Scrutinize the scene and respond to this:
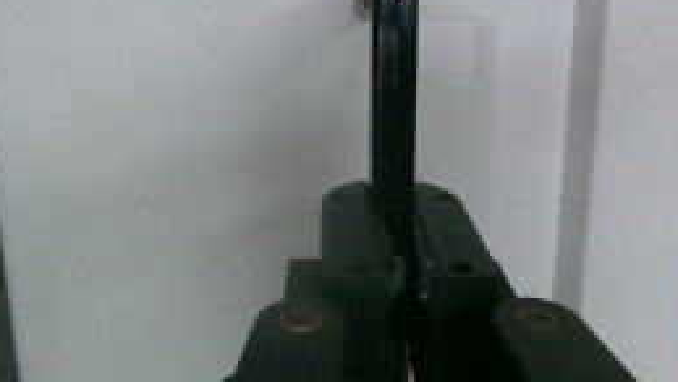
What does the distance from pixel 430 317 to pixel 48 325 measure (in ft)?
0.45

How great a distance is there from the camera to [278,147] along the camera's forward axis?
170 millimetres

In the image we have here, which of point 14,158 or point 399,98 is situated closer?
point 399,98

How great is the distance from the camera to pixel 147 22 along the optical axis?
0.502ft

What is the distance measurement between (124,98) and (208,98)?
0.02m

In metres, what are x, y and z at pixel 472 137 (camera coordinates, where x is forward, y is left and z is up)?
(0.180, -0.042, 0.017)

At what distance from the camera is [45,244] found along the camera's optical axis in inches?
6.48

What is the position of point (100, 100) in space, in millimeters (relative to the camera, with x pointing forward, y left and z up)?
(158, 66, 25)

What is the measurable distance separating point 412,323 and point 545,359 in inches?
1.06

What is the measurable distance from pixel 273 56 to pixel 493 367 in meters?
0.12

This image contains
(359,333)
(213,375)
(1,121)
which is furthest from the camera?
(213,375)

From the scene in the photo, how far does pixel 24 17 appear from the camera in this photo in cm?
14.3

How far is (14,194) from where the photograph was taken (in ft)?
0.53

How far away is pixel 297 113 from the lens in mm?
168

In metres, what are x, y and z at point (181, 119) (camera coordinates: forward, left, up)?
(0.163, 0.045, 0.021)

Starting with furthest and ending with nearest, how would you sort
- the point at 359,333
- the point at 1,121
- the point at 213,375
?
1. the point at 213,375
2. the point at 1,121
3. the point at 359,333

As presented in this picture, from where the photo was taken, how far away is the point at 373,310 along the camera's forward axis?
0.08m

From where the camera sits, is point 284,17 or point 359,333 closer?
point 359,333

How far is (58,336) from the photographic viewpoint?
17.1cm

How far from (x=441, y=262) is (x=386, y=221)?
1.6 cm

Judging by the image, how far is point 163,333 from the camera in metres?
0.18

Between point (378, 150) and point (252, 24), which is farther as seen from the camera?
point (252, 24)

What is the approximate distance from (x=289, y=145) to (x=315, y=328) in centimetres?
10.5
